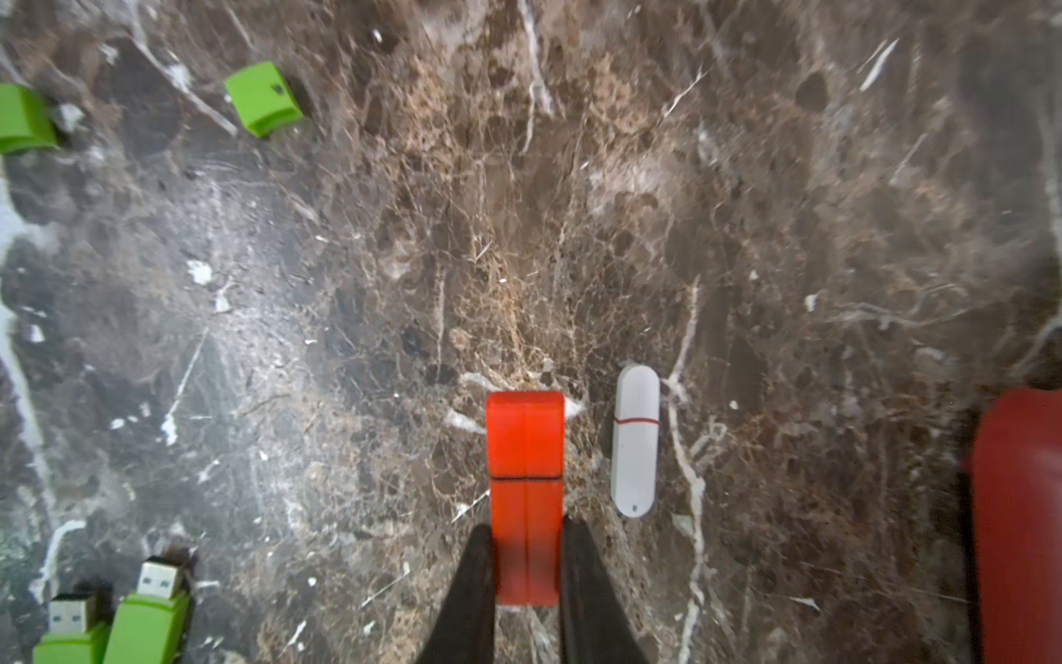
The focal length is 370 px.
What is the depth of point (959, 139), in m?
0.176
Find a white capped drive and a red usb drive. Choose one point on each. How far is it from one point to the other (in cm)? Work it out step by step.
White capped drive: pixel (634, 441), depth ≈ 15.5 cm
Red usb drive: pixel (524, 460), depth ≈ 8.0 cm
Offset in the image plane ≈ 4.8 cm
Depth offset = 15.5 - 8.0 = 7.5 cm
Total distance = √(offset in the image plane² + depth offset²) = √(4.8² + 7.5²) = 8.9 cm
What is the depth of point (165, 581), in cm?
13.6
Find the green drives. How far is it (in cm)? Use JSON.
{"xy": [147, 618], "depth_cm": 13.5}
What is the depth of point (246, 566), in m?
0.145
